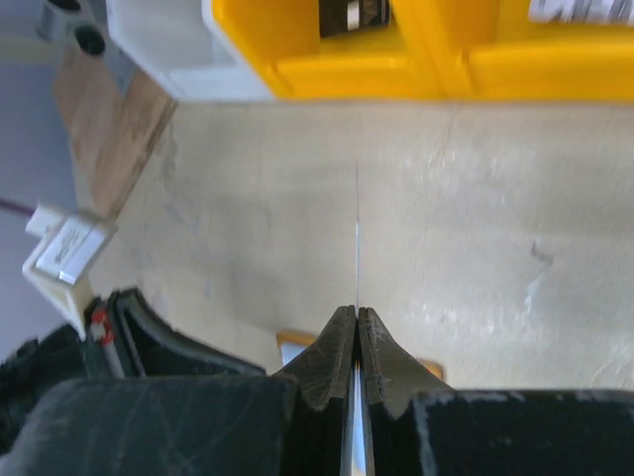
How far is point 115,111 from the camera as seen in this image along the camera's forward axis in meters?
0.52

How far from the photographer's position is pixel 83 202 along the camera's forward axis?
66.6cm

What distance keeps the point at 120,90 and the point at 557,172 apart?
46.2cm

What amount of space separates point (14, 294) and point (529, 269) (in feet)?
2.42

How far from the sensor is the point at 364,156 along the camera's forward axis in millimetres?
292

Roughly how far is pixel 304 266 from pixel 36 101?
57.1 cm

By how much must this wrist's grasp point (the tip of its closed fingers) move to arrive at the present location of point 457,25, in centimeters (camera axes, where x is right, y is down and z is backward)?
(4.4, -11.6, -2.6)

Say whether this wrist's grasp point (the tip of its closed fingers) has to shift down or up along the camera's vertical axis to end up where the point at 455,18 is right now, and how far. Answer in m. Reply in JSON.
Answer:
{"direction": "up", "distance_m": 0.118}

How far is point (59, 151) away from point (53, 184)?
53mm

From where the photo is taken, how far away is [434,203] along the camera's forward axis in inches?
10.24

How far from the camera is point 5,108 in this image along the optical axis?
0.66 metres

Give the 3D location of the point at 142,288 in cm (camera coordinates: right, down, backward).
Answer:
(-22.2, 6.4, -57.5)

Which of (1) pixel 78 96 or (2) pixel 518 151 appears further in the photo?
(1) pixel 78 96

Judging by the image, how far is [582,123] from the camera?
0.20 m

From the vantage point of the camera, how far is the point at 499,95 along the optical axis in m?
0.19

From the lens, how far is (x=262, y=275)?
0.39 metres

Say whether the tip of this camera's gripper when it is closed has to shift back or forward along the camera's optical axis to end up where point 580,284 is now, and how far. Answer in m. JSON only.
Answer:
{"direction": "forward", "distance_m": 0.060}

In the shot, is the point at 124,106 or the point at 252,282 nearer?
the point at 252,282

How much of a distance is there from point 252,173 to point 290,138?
2.28 inches

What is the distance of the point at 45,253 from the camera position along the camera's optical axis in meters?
0.27

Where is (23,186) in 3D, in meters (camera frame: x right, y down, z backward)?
(-0.433, -0.075, -0.684)

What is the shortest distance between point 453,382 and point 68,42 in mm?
464

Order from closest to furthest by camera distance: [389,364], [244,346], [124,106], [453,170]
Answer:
[389,364], [453,170], [244,346], [124,106]

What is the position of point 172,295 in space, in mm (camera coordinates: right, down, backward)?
(-166, 67, -520)

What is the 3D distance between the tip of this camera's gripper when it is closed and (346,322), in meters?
0.03

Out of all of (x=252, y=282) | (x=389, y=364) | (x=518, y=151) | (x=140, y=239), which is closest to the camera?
(x=389, y=364)

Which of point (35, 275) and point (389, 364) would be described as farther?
point (35, 275)
